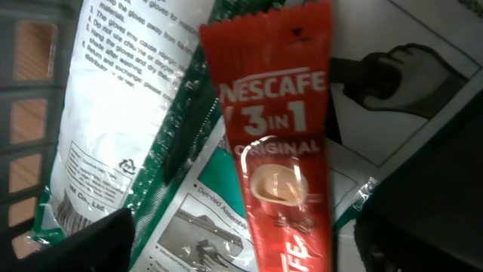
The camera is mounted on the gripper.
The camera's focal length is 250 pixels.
**What's the lateral misalignment of the packet @ [266, 48] relative to the jaws, in centimeters?**
right 0.8 centimeters

**Estimate how far from the lens the packet @ [266, 48] is. I need it in centimeters.**
7.4 centimeters

